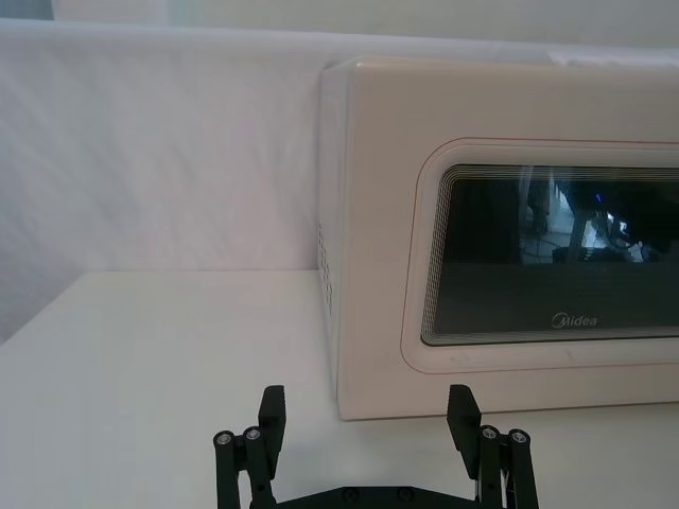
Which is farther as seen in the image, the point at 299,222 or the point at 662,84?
the point at 299,222

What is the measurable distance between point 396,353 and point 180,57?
1.277 feet

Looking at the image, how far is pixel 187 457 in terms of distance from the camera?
29.6 cm

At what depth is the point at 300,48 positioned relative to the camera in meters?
0.466

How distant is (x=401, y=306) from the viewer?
0.273m

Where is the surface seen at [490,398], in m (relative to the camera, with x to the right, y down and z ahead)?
(0.114, 0.111, 0.323)

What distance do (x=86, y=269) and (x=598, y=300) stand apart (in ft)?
1.831

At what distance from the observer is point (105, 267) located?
532 millimetres

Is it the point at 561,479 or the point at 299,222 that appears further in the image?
the point at 299,222

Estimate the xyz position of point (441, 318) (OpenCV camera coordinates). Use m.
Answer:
(0.067, 0.043, 0.285)

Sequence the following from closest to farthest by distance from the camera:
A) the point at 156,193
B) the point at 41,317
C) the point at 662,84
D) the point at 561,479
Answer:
the point at 662,84, the point at 561,479, the point at 41,317, the point at 156,193

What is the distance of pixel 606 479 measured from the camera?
0.290 m

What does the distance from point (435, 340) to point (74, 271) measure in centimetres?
47.0

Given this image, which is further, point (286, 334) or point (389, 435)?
point (286, 334)

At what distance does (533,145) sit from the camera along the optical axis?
23.6 centimetres

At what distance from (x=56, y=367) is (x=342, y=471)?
267mm

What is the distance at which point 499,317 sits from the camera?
0.293 meters

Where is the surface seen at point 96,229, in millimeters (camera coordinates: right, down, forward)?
(-304, -31, 513)

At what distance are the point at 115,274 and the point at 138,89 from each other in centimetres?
22.8

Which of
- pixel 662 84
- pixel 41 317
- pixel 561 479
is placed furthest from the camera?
pixel 41 317

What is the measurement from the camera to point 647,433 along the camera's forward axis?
1.085 ft

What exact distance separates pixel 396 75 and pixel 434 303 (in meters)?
0.144

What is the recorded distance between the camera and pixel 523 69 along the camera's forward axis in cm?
21.9
